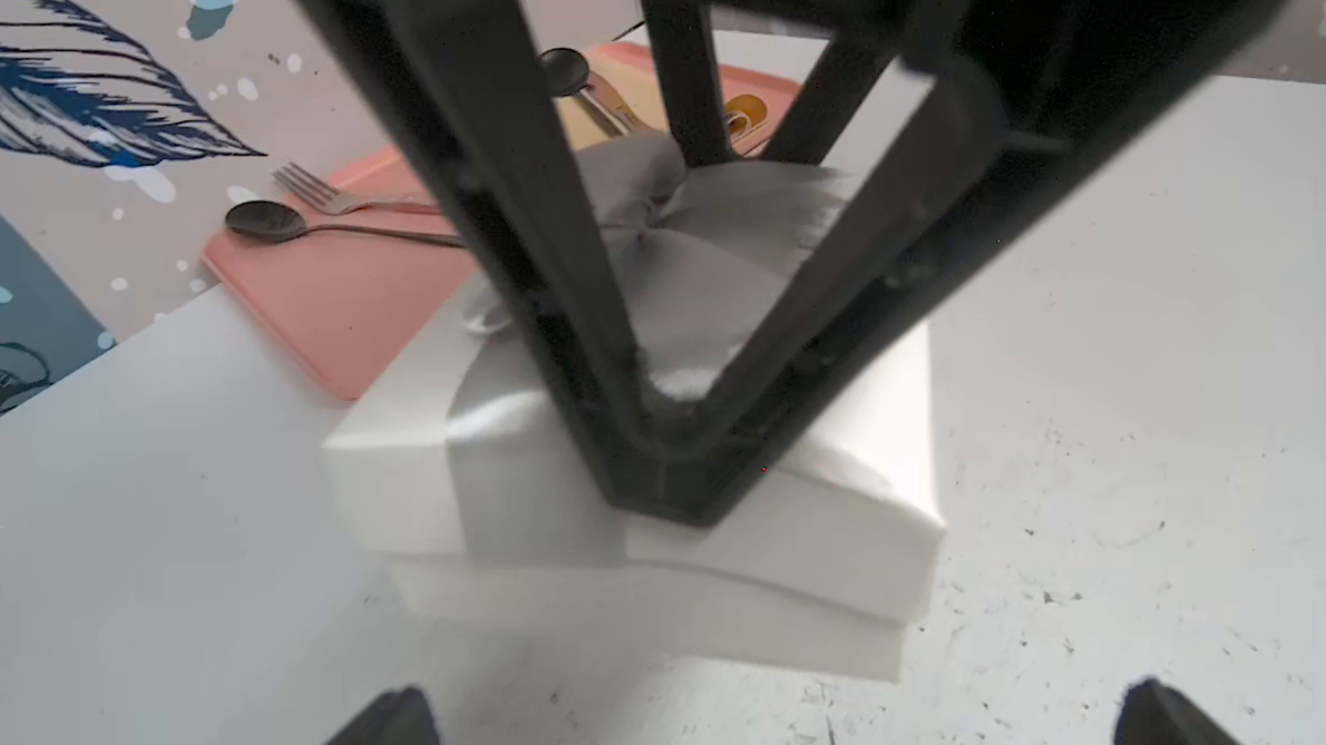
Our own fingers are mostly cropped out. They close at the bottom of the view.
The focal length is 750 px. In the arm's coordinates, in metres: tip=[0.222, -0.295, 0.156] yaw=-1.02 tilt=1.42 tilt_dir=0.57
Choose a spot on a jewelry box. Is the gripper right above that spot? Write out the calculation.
Jewelry box: pixel (402, 472)
Going straight down, the gripper lands: below the image
Error right in the image ≈ -0.040 m
Error up in the image ≈ 0.014 m
Image right, in the arm's axes = (cos(yaw), sin(yaw)) = (cos(-1.02), sin(-1.02)) = (0.523, -0.852)
Image up, in the arm's axes = (-sin(yaw), cos(yaw)) = (0.852, 0.523)
Move = error right · image right + error up · image up = -0.040 · (0.523, -0.852) + 0.014 · (0.852, 0.523) = (-0.009, 0.041) m
Goal = tip + move = (0.222, -0.295) + (-0.009, 0.041) = (0.213, -0.254) m
Distance to move = √((-0.009)² + 0.041²) = 0.042 m
Lined up (within 0.02 m)? 0.042 ≥ 0.02, so no
